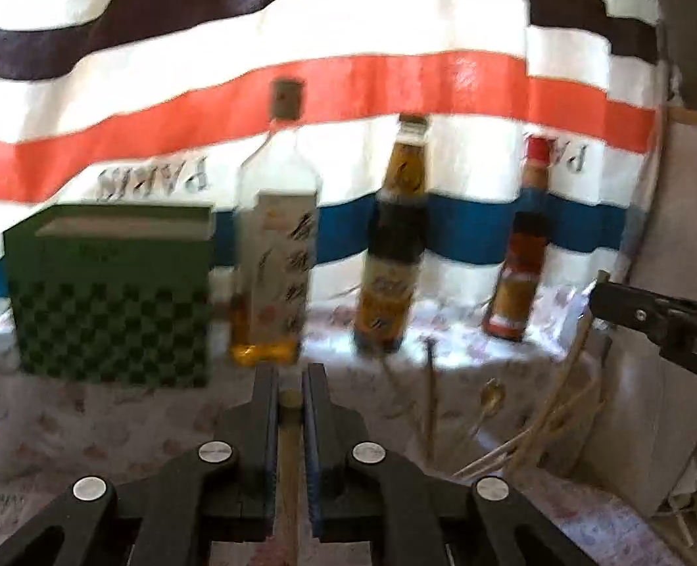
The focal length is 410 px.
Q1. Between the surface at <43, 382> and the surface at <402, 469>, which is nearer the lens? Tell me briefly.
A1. The surface at <402, 469>, I think.

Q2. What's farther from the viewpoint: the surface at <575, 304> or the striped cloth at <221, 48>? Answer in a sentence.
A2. The surface at <575, 304> is the more distant one.

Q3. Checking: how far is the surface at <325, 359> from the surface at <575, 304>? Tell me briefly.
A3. 357 mm or so.

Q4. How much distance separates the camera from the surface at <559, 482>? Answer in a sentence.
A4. I'd estimate 450 mm.

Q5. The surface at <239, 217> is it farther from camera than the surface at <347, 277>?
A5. no

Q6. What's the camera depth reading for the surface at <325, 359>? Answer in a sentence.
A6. The depth is 395 mm.

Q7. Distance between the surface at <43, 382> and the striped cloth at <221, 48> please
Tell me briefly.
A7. Just about 356 mm.

